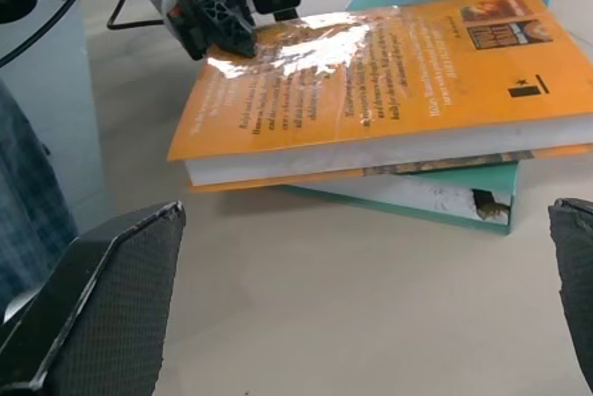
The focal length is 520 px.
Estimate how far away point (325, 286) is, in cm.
27.1
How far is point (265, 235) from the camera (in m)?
0.305
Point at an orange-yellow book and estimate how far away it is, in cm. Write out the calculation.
Position in the image: (464, 77)
Opposite edges: (184, 109), (589, 62)
Span in the image = sqrt((589 - 184)**2 + (109 - 62)**2) = 408 px
True span ~ 24.5 cm
Depth = focal length * true span / span in the image = 520 * 24.5 / 408 = 31.2 cm
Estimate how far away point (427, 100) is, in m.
0.295
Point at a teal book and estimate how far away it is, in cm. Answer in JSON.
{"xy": [467, 197], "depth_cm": 28.1}
